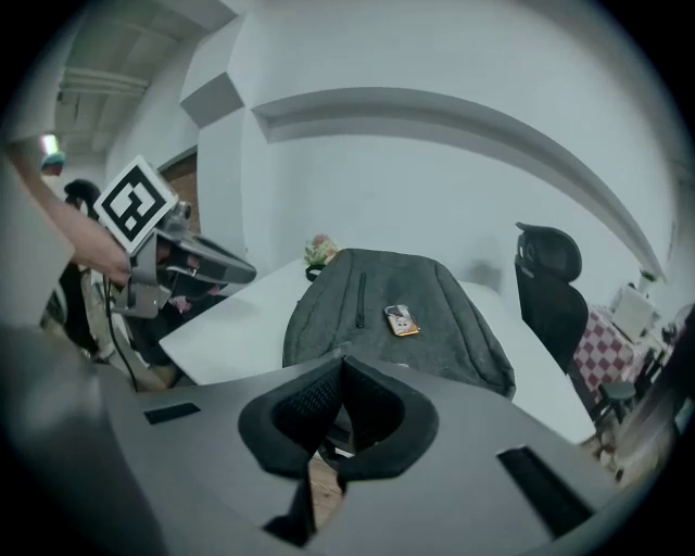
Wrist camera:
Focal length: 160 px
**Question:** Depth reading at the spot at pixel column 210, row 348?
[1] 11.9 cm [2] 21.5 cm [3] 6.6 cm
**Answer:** 2

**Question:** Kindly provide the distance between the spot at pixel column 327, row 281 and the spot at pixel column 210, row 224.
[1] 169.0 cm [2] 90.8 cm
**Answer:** 2

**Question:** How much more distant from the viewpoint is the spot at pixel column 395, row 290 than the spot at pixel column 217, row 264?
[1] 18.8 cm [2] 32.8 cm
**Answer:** 1

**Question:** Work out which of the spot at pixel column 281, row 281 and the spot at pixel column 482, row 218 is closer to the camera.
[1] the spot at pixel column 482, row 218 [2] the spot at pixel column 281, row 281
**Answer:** 2

